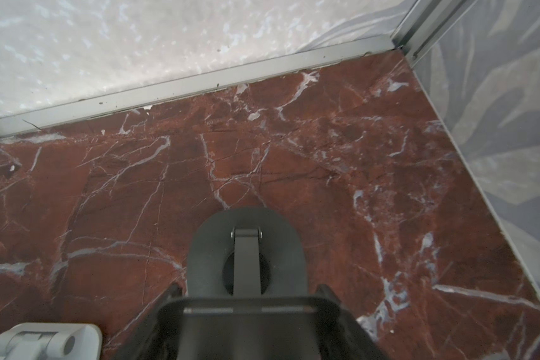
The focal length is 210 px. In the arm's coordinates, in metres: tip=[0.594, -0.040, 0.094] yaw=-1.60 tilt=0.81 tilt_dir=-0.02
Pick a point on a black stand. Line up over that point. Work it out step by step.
Black stand: pixel (209, 259)
Going straight down, the gripper lands at: (243, 276)
Offset right in the picture ≈ -0.024 m
Offset up in the picture ≈ 0.012 m
Picture right, in the arm's axes = (cos(yaw), sin(yaw)) = (cos(-1.60), sin(-1.60)) = (-0.029, -1.000)
Picture up, in the arm's axes = (-sin(yaw), cos(yaw)) = (1.000, -0.029)
Move = offset right × picture right + offset up × picture up = -0.024 × (-0.029, -1.000) + 0.012 × (1.000, -0.029) = (0.013, 0.024) m
Target = tip + move = (0.594, -0.040) + (0.013, 0.024) = (0.607, -0.016) m
Distance to move = √(0.013² + 0.024²) = 0.027 m
Lined up before the move (within 0.02 m)? 0.027 ≥ 0.02, so no
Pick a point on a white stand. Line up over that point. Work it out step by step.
White stand: pixel (47, 342)
Going straight down, the gripper lands at: (243, 276)
Offset right in the picture ≈ -0.121 m
Offset up in the picture ≈ -0.032 m
Picture right, in the arm's axes = (cos(yaw), sin(yaw)) = (cos(-1.60), sin(-1.60)) = (-0.029, -1.000)
Picture up, in the arm's axes = (-sin(yaw), cos(yaw)) = (1.000, -0.029)
Move = offset right × picture right + offset up × picture up = -0.121 × (-0.029, -1.000) + (-0.032) × (1.000, -0.029) = (-0.028, 0.122) m
Target = tip + move = (0.594, -0.040) + (-0.028, 0.122) = (0.566, 0.082) m
Distance to move = √((-0.028)² + 0.122²) = 0.125 m
Lined up before the move (within 0.02 m)? 0.125 ≥ 0.02, so no
